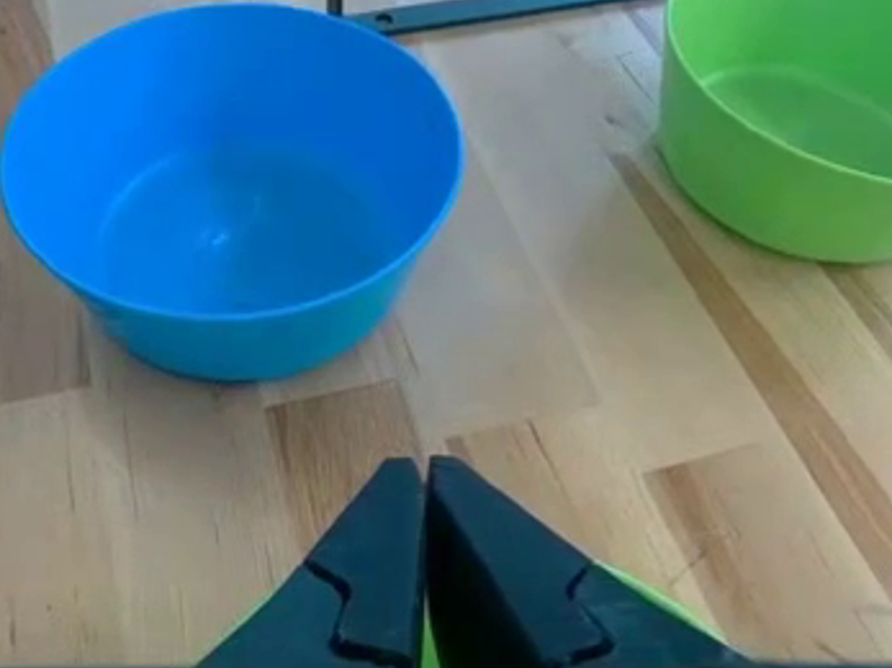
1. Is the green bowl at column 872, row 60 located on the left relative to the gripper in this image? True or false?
false
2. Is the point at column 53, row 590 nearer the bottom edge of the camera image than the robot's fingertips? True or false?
true
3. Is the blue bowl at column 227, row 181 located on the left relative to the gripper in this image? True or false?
true
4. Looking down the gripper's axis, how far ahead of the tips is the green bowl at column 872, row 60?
8.5 in
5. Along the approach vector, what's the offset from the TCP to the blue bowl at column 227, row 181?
6.9 in
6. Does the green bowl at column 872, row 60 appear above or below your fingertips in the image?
above
